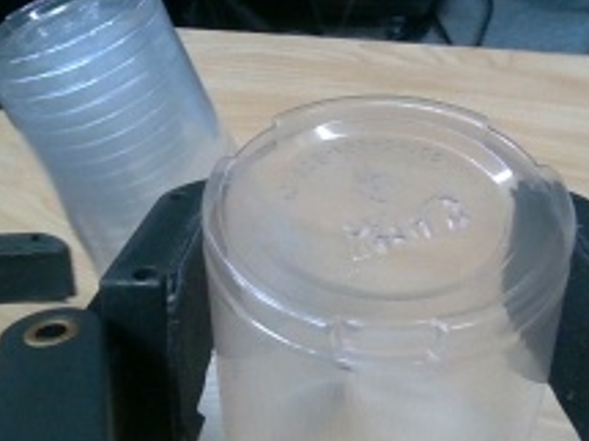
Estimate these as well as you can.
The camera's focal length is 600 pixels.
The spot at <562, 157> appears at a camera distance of 330 mm.
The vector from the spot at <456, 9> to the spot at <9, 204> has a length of 1618 mm.
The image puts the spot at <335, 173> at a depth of 88 mm.
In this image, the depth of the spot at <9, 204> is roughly 448 mm.
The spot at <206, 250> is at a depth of 79 mm.
